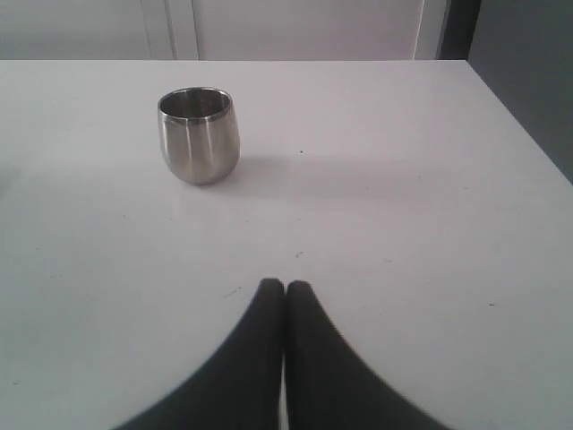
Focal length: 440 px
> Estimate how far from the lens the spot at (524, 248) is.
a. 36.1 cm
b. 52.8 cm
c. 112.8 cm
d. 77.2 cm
a
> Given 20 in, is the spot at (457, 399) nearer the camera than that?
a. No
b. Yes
b
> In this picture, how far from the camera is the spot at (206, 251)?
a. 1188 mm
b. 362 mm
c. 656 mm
b
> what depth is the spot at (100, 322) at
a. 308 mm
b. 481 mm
a
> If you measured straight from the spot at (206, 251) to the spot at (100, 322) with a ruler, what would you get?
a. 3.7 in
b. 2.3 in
a
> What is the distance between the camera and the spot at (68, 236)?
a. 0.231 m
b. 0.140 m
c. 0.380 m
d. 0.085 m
c
